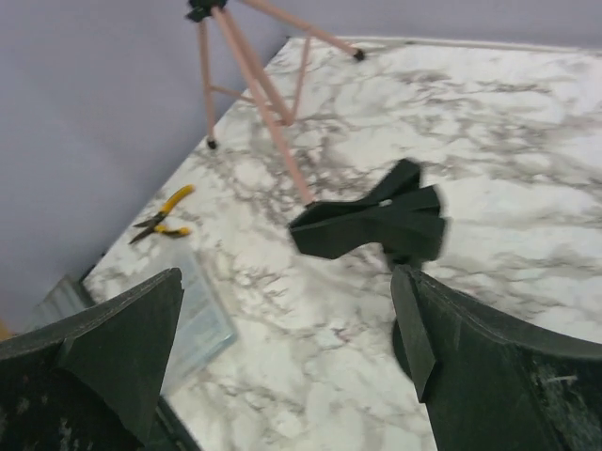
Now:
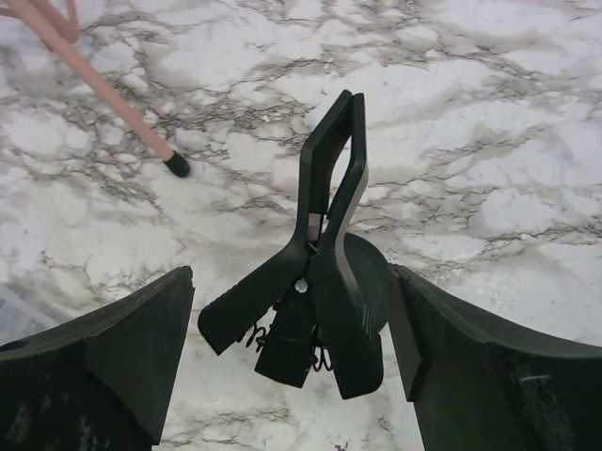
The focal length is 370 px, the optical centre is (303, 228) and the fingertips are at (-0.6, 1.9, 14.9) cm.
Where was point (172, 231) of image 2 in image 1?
[291, 252]
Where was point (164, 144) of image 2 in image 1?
[310, 196]
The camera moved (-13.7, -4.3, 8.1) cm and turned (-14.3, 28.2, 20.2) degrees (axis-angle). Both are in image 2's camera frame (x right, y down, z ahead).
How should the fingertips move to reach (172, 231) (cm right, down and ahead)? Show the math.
Same point in image 1: (291, 252)
Lens distortion: small
With the camera's turn undone = (291, 252) rotated by (14.3, -28.2, -20.2) degrees = (84, 195)
Disparity in x = 84 − 172 = -88 px
Pixels from centre = 84 − 303 = -219 px
Depth = (focal length × move right − pixels from centre × move ahead) / disparity = (370 × (-13.7) − (-219) × 8.1) / (-88) = (-5069 − (-1773.9)) / (-88) = -3295.1 / (-88) = 37.4 cm
Right of the camera = (x − centre x) × depth / focal length = (172 − 303) × 37.4 / 370 = -13.2 cm
Down from the camera = (y − centre y) × depth / focal length = (231 − 228) × 37.4 / 370 = 0.3 cm
From the fingertips = (right, down, depth) − fingertips = (-13.2, 0.3, 37.4) − (-0.6, 1.9, 14.9) = (-12.6, -1.6, 22.5) cm
Between the fingers? no
